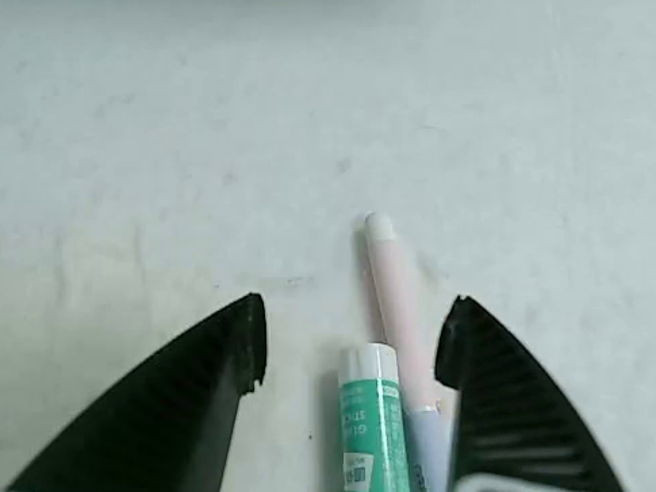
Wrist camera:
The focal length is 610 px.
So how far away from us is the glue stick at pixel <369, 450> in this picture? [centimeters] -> Somewhere near 23.6 cm.
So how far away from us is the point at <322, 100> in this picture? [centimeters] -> Somewhere near 37.3 cm.
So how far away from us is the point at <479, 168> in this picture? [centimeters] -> Somewhere near 35.4 cm.
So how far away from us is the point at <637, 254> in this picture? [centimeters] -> Somewhere near 32.9 cm.
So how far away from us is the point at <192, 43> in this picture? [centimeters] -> Somewhere near 38.9 cm.
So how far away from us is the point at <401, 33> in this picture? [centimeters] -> Somewhere near 41.8 cm.
